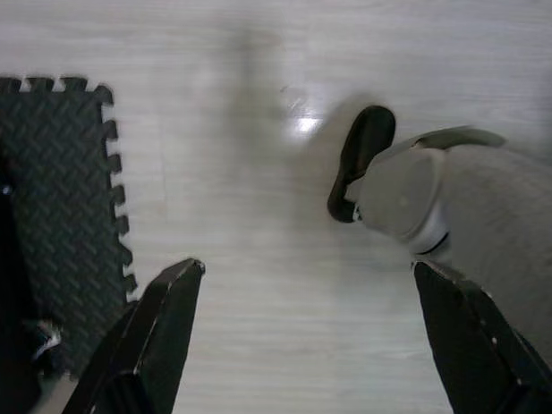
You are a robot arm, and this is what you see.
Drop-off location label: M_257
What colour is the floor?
The floor is a pale whitish grey.
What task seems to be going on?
No clear task is visible; the open gripper is just held above the floor near a person's leg or a similar grey shape.
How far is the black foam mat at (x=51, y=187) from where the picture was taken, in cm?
roughly 56.5 cm
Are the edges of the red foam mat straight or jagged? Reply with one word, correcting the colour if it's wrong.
Black
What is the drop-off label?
It is M_257.
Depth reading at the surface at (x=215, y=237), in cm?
roughly 62.0 cm
